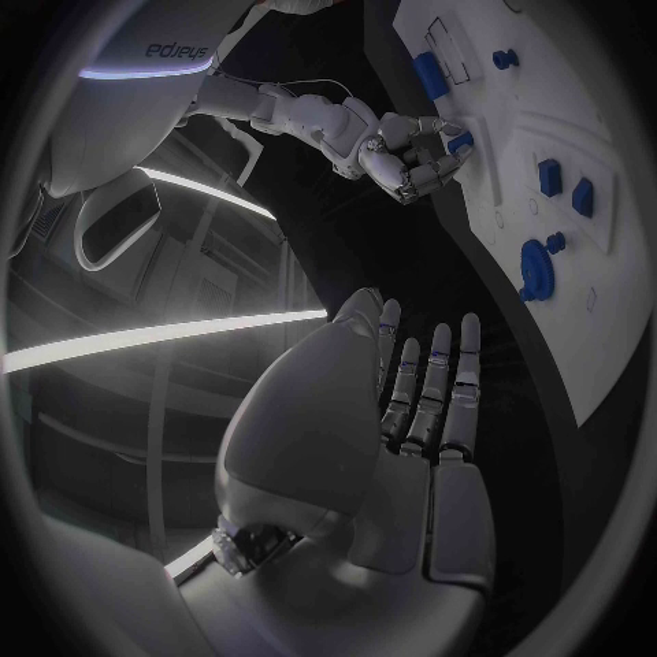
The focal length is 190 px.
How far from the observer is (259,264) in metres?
2.522

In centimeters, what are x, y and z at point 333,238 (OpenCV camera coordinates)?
(1.6, -53.9, 131.0)

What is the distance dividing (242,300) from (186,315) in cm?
73.9

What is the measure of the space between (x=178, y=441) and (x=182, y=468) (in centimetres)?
24.1

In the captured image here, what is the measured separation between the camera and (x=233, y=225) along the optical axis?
2288 mm

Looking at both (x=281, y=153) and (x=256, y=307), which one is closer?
(x=281, y=153)

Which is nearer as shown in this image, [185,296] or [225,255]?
[185,296]

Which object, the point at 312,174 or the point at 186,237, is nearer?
the point at 312,174

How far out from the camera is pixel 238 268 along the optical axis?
223.0 centimetres

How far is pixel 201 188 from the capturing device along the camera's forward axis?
135.6cm

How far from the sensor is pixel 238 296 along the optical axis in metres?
2.161

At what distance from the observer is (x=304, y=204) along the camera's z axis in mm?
1306

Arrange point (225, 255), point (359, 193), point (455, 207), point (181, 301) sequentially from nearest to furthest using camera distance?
point (455, 207) → point (359, 193) → point (181, 301) → point (225, 255)

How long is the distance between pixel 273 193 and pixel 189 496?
2518 mm

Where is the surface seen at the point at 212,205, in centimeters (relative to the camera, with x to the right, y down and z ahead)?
(-154.8, -129.2, 192.0)

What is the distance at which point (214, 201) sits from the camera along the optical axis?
6.343ft

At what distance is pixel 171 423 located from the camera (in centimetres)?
138.2

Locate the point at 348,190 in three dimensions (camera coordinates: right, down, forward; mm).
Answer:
(113, -724, 1075)

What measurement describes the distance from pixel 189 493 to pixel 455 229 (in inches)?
102.71

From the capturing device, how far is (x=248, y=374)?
2.100 metres

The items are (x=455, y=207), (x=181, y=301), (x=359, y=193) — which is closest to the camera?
(x=455, y=207)

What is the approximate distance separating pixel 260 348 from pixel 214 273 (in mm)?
973

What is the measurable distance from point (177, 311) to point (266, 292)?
4.030 feet
